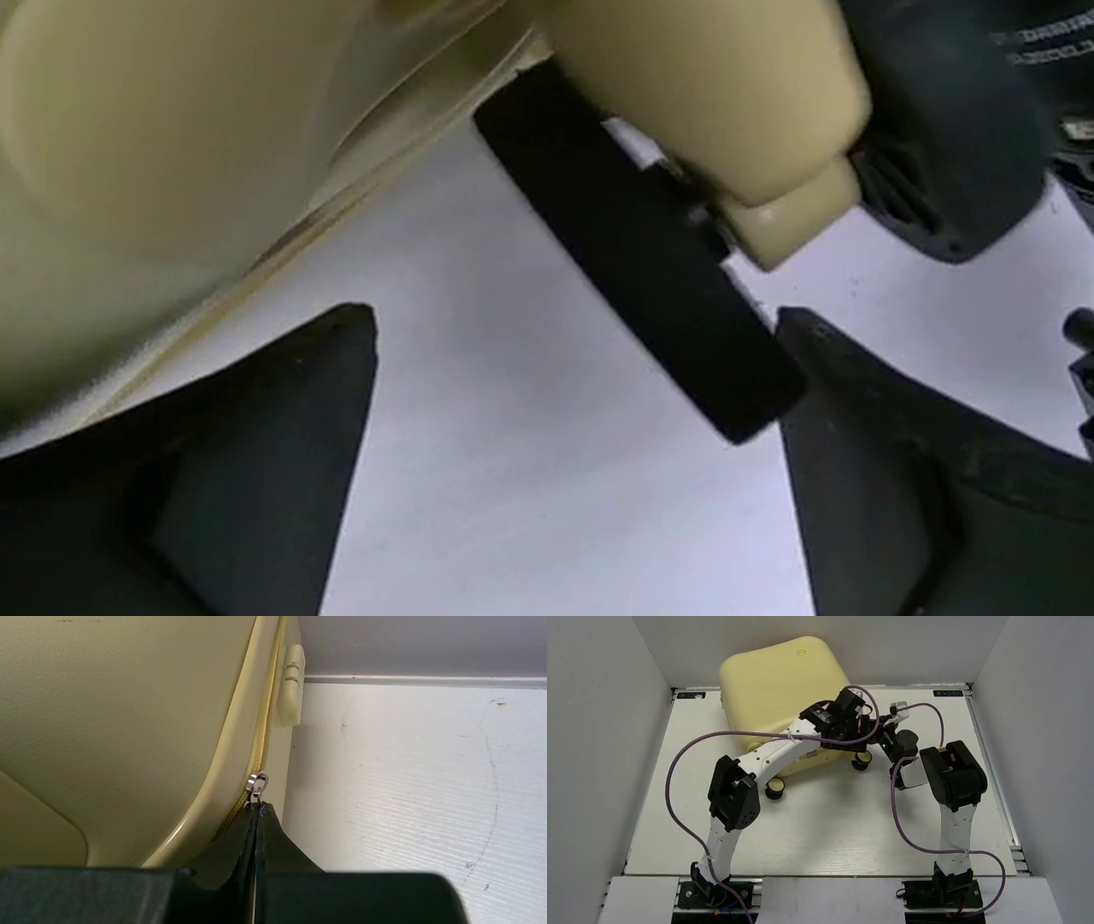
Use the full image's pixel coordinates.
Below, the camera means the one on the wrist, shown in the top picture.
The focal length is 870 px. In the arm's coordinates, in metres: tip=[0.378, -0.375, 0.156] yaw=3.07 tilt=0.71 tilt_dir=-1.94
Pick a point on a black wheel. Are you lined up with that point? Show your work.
Black wheel: pixel (640, 252)
Spot straight below the gripper: (485, 190)
Gap right in the image ≈ 0.000 m
Gap up in the image ≈ 0.023 m, after correcting for the viewing angle (in raw pixels, the point is below the landing spot)
Image right, in the arm's axes = (cos(yaw), sin(yaw)) = (cos(3.07), sin(3.07)) = (-0.997, 0.072)
Image up, in the arm's axes = (-sin(yaw), cos(yaw)) = (-0.072, -0.997)
Move = gap right × image right + gap up × image up = 0.000 × (-0.997, 0.072) + 0.023 × (-0.072, -0.997) = (-0.002, -0.023) m
New position = tip + move = (0.378, -0.375) + (-0.002, -0.023) = (0.376, -0.398) m
Length of the move = √((-0.002)² + (-0.023)²) = 0.023 m
Lined up (within 0.02 m)? 0.023 ≥ 0.02, so no
